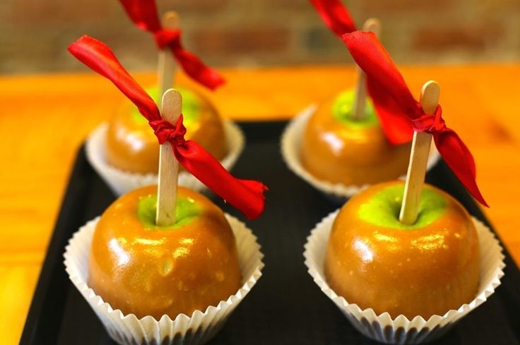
- I'm wondering how far the wooden stick near x=419, y=158 is from the caramel apple near x=403, y=254.
- Estimated: 0.049 m.
- I'm wondering how far the red ribbon near x=173, y=133 is from the white paper cupcake liner near x=141, y=180.
- Estimated: 0.130 m.
- I'm wondering how far the point at x=449, y=296 is from the point at x=42, y=97.
- Estimated: 0.396 m.
